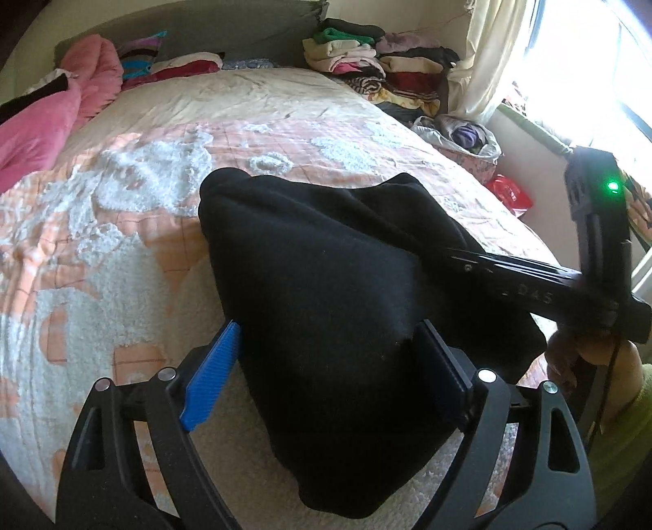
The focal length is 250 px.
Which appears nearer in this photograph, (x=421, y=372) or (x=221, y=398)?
(x=421, y=372)

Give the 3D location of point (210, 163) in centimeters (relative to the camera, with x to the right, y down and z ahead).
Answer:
(-15.6, -13.1, 30.0)

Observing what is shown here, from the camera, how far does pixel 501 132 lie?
121.5 cm

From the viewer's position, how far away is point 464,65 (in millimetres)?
1139

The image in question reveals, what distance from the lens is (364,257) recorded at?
0.15 m

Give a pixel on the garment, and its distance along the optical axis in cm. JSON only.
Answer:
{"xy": [326, 285], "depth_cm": 12.7}

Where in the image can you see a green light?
(612, 186)

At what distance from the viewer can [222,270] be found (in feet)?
0.45

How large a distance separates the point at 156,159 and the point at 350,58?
1.36 m

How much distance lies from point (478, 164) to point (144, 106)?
1.55 m

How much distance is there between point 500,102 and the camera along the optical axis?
113.7 cm

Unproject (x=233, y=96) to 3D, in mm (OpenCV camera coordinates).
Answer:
(-285, -507, 623)

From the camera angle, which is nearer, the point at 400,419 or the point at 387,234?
the point at 400,419

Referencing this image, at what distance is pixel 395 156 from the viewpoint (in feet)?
1.39

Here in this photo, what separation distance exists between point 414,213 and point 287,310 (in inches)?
5.48

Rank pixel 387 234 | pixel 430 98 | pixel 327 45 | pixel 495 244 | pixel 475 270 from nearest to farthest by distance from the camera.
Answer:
1. pixel 475 270
2. pixel 387 234
3. pixel 495 244
4. pixel 327 45
5. pixel 430 98

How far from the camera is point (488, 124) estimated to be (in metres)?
1.28

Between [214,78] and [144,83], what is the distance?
20.17 inches

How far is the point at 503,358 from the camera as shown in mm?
127
